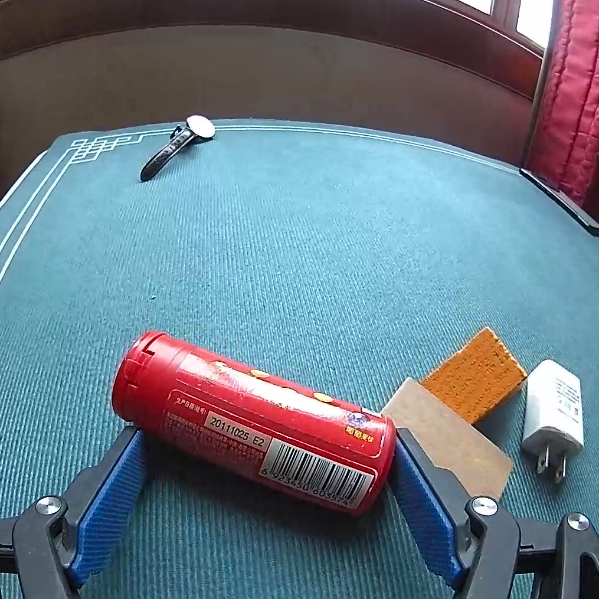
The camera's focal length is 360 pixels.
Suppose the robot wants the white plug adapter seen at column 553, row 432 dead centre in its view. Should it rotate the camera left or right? right
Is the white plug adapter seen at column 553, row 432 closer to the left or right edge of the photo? right
